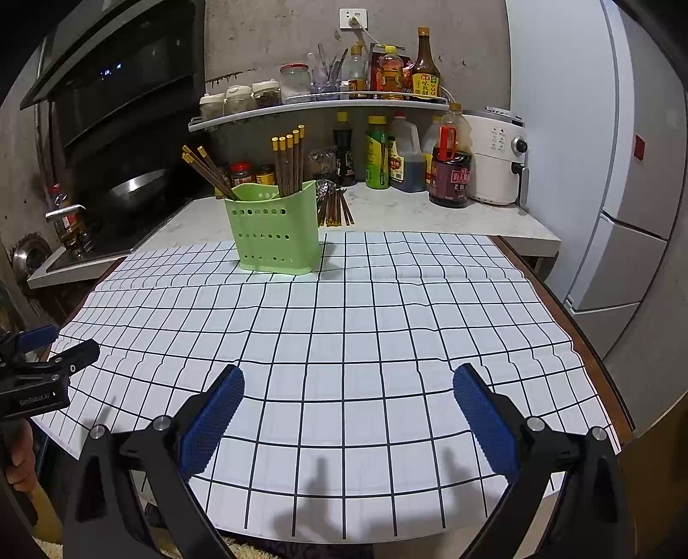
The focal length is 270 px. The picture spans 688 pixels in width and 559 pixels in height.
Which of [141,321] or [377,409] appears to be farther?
[141,321]

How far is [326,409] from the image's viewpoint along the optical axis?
0.24m

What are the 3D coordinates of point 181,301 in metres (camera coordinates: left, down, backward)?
(0.271, 0.012, -0.371)

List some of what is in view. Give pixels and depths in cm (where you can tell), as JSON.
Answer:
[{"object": "fridge", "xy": [624, 172]}, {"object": "white appliance", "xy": [499, 159], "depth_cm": 59.8}]

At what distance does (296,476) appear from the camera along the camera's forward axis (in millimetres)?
184

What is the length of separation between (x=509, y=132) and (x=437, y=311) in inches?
24.27

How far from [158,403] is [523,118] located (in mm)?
1122

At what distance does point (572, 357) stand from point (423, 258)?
0.29m

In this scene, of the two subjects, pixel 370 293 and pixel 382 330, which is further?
pixel 370 293

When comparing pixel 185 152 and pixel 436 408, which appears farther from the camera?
pixel 185 152

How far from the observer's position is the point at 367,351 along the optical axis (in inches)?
11.56

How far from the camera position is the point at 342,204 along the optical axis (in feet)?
2.20

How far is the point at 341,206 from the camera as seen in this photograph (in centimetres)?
66.0

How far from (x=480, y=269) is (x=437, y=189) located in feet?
1.12

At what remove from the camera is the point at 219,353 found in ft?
0.96

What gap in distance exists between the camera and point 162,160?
0.73 metres

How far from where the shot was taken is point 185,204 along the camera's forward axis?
2.697 ft

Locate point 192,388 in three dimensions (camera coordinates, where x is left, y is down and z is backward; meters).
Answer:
(0.175, 0.106, -0.249)
